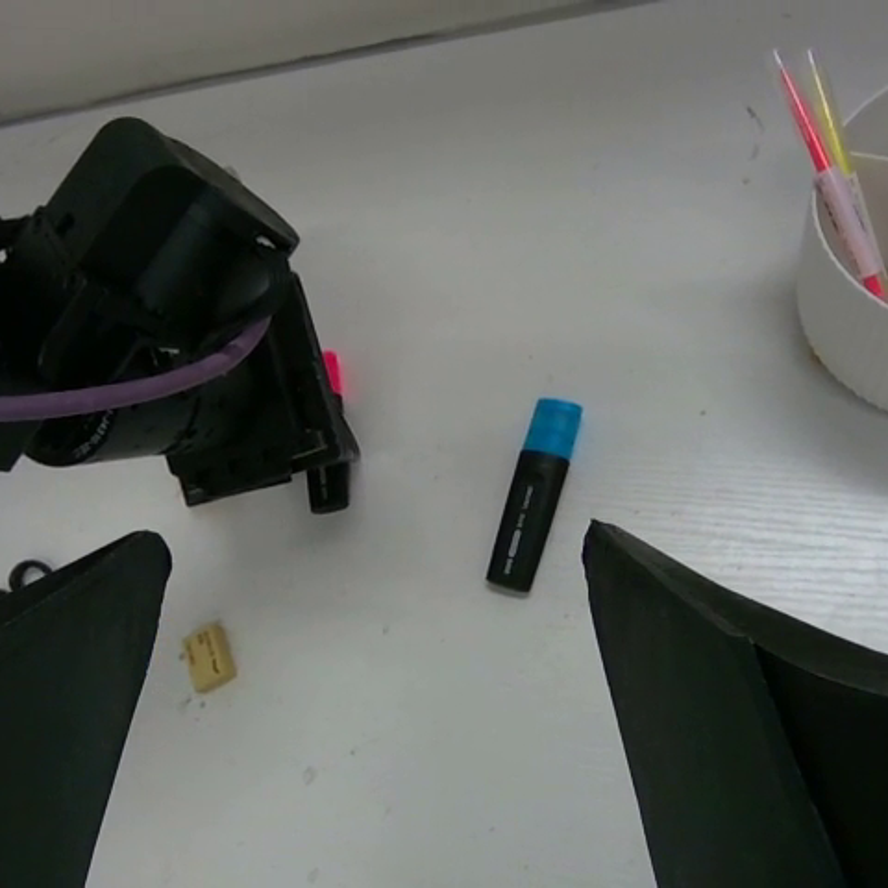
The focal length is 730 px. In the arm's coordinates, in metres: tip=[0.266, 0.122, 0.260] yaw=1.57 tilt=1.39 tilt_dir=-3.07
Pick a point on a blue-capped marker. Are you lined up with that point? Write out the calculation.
Blue-capped marker: pixel (537, 481)
Going straight down, the gripper lands at: (568, 716)
Error right in the picture ≈ 0.000 m
Error up in the picture ≈ 0.115 m
Picture right, in the arm's axes = (cos(yaw), sin(yaw)) = (cos(1.57), sin(1.57)) = (0.001, 1.000)
Picture up, in the arm's axes = (-sin(yaw), cos(yaw)) = (-1.000, 0.001)
Move = error right × picture right + error up × picture up = 0.000 × (0.001, 1.000) + 0.115 × (-1.000, 0.001) = (-0.115, 0.000) m
Goal = tip + move = (0.266, 0.122) + (-0.115, 0.000) = (0.151, 0.122) m
Length of the move = √((-0.115)² + 0.000²) = 0.115 m
Lined up (within 0.02 m)? 0.115 ≥ 0.02, so no
